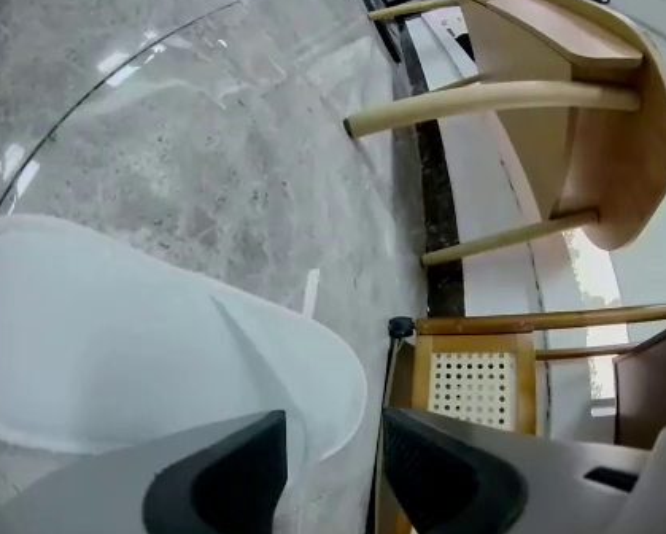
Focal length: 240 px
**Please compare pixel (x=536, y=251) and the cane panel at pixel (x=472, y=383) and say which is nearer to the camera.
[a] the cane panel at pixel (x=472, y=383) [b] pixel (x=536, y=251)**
a

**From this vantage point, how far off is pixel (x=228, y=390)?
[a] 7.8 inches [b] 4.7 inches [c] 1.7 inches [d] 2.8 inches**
b

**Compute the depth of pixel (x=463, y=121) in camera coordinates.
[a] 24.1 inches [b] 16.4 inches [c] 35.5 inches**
c

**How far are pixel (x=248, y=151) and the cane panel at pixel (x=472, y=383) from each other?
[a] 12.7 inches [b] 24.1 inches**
a

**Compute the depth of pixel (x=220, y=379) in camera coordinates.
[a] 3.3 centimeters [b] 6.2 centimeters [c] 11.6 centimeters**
c

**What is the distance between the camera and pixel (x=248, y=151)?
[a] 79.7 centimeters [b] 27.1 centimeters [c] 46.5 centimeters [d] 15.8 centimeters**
d

